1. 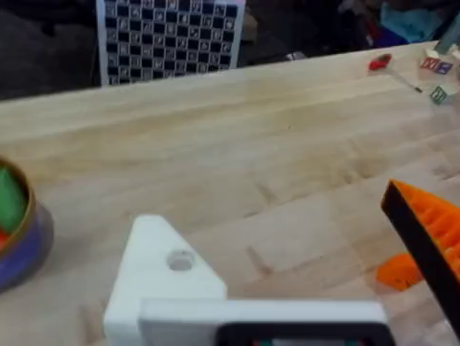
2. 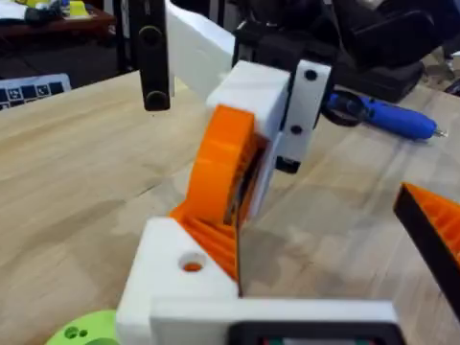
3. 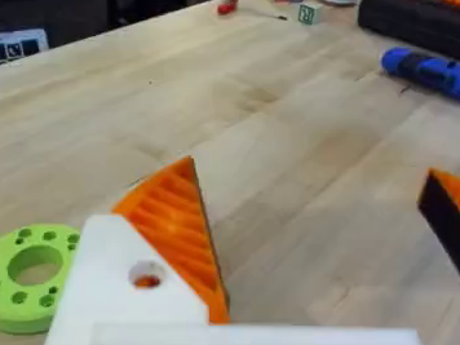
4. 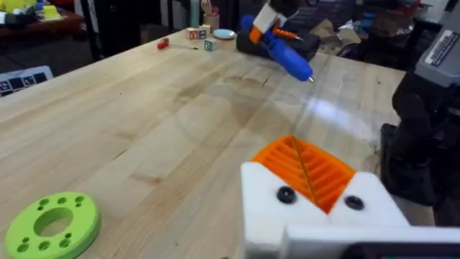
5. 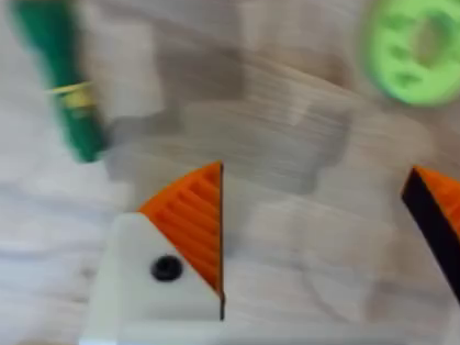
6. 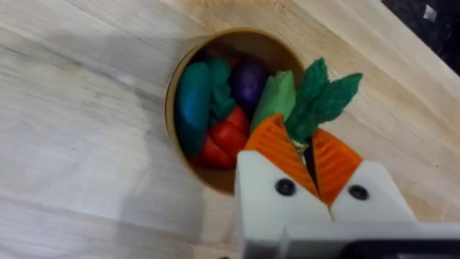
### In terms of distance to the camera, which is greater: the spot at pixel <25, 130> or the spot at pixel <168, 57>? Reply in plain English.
The spot at pixel <168, 57> is further.

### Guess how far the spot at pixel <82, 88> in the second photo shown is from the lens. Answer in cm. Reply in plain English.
66.8 centimeters or so.

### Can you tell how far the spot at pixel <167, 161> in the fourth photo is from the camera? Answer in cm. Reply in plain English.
It's 41.3 centimeters away.

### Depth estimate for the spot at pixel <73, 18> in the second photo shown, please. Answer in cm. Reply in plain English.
The camera is 140.9 centimeters from the spot at pixel <73, 18> in the second photo shown.

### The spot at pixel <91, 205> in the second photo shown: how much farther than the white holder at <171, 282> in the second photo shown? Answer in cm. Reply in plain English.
30.5 centimeters, approximately.

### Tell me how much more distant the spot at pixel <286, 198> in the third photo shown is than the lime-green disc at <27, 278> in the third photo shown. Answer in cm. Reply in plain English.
About 10.3 centimeters further away.

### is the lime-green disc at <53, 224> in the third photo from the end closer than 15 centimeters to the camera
no

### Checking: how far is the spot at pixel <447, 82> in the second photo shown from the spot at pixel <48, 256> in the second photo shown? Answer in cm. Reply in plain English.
164.0 centimeters or so.

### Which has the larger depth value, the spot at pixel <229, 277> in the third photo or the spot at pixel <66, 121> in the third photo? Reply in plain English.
the spot at pixel <66, 121> in the third photo

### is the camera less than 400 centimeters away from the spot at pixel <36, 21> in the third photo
yes

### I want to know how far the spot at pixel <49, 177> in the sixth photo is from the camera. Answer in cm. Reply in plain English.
It's roughly 25.2 centimeters from the lens.

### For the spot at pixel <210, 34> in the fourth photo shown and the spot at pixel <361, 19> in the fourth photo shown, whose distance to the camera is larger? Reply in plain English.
The spot at pixel <361, 19> in the fourth photo shown, I'd say.

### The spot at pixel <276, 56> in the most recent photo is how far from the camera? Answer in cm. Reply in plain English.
Around 26.5 centimeters.

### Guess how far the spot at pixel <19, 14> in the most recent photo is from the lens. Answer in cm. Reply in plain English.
Maybe 24.3 centimeters.

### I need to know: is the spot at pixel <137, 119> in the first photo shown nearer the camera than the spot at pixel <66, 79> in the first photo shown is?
yes

